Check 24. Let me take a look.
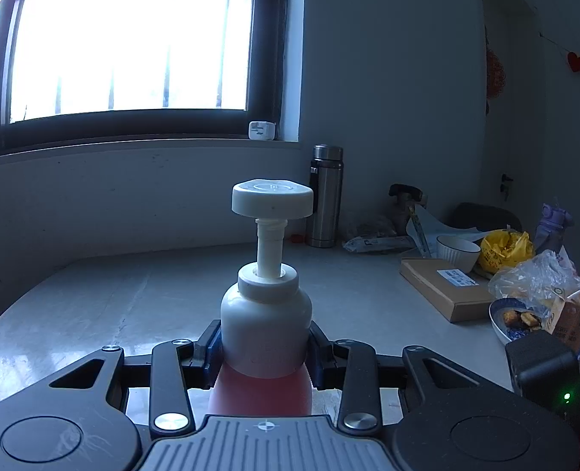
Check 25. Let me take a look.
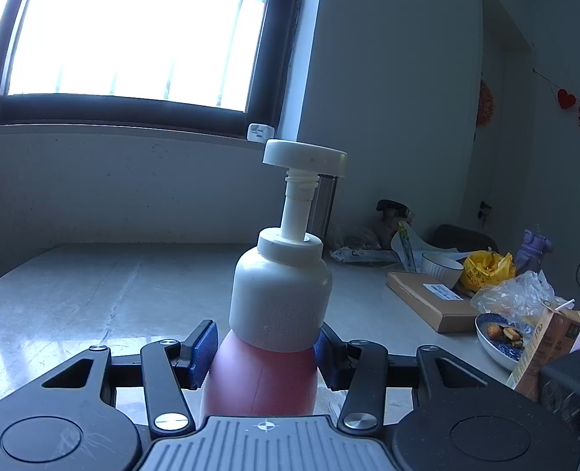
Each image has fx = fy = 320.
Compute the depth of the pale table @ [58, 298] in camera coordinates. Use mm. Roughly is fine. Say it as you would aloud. Four hundred millimetres.
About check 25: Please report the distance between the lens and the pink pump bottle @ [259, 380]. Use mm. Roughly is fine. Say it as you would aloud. One hundred eight millimetres.
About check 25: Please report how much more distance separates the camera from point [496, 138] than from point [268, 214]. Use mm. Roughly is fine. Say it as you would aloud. Five hundred eighty-five millimetres.
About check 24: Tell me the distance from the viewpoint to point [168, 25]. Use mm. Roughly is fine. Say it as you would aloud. Seven hundred forty-six millimetres.
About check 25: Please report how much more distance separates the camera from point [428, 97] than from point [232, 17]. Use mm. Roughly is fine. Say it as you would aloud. One hundred thirty-three millimetres.
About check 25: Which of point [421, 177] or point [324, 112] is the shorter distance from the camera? Point [324, 112].
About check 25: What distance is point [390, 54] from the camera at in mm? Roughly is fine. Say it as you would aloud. Eight hundred thirty-two millimetres.
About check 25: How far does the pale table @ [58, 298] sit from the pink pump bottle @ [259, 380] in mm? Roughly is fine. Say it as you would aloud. Four hundred fifty-two millimetres.
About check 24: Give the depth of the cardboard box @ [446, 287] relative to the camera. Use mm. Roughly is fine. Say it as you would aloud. Five hundred seventy millimetres.
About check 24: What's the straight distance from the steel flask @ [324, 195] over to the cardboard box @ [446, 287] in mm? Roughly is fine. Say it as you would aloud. Three hundred sixty-eight millimetres.
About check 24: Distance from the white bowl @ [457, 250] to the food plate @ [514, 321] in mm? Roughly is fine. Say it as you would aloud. Two hundred forty-four millimetres.
